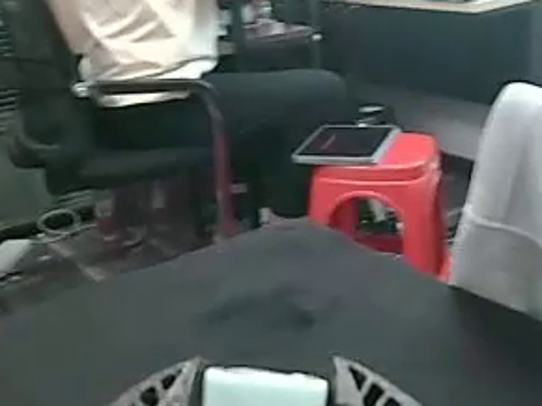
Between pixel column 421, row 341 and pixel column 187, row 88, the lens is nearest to pixel column 421, row 341.
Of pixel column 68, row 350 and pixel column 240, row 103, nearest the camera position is pixel column 68, row 350.
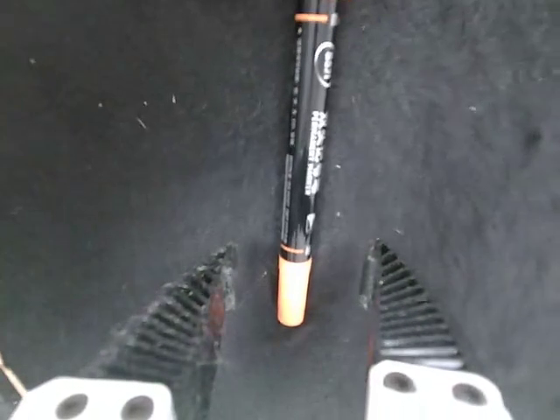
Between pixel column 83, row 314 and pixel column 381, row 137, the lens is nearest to pixel column 381, row 137.
